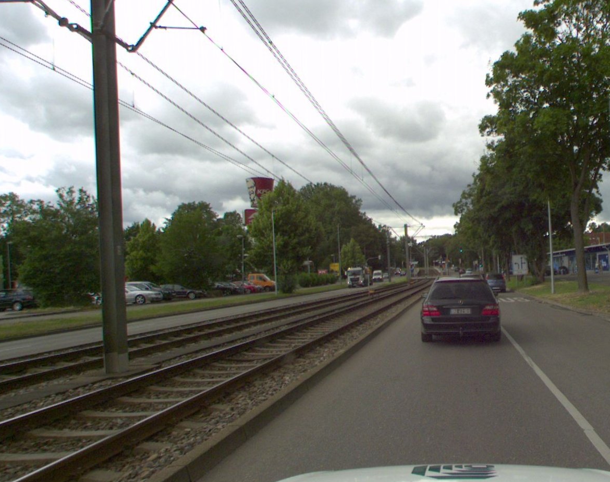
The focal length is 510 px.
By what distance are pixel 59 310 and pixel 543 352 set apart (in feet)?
103

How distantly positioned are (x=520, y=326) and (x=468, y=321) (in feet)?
14.0

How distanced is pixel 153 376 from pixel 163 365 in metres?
1.52

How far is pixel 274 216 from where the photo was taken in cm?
5428

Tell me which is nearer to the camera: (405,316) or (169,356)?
(169,356)

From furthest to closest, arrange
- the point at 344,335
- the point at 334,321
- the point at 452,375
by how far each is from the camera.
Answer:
the point at 334,321 → the point at 344,335 → the point at 452,375

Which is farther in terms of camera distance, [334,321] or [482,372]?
[334,321]

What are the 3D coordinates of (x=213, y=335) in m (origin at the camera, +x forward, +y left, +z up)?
(14.66, 2.25, -2.52)

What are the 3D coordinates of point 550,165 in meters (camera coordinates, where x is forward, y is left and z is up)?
(21.60, -11.27, 3.55)

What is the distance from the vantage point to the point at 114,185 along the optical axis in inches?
373

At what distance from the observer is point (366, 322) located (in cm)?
1597

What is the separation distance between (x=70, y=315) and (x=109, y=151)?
76.8ft

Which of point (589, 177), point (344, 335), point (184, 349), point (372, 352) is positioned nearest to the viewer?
point (372, 352)

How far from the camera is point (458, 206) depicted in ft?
239

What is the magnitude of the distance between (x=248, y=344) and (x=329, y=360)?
343 centimetres

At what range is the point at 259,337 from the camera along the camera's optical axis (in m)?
13.7

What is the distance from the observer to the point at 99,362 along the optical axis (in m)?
10.5

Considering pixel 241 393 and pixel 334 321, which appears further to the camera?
pixel 334 321

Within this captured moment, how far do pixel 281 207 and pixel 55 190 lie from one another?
21113mm

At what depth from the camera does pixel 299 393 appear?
21.4 ft

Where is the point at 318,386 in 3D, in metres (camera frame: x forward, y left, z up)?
(7.17, -0.24, -2.00)

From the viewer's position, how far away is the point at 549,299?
2245 cm

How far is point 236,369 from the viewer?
9.33 metres
